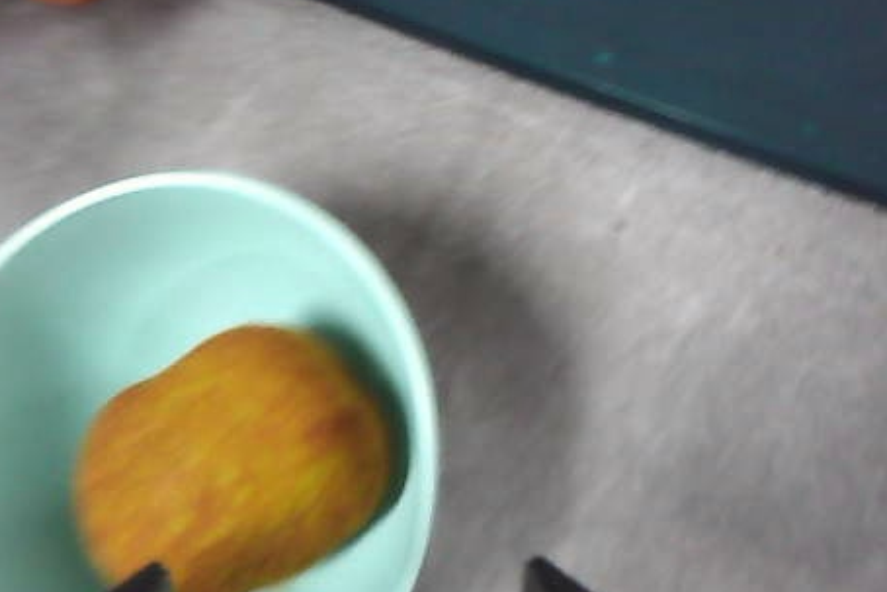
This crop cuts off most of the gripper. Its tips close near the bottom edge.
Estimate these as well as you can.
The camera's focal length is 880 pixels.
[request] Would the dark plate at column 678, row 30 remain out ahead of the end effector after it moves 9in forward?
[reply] no
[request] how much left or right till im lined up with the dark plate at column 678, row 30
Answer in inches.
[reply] 3.1 right
